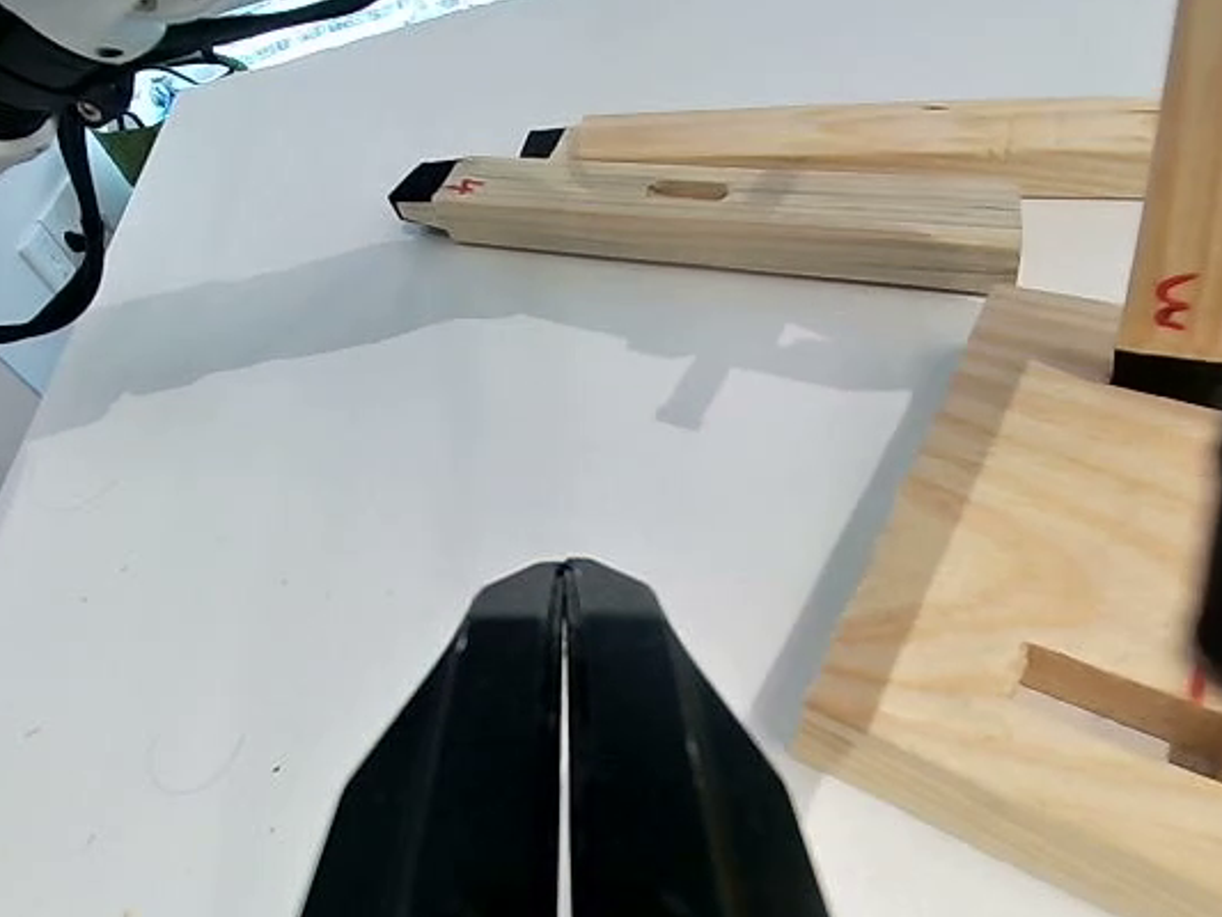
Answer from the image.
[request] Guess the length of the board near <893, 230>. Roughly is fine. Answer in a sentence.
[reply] The estimate for the length of the board near <893, 230> is 243 mm.
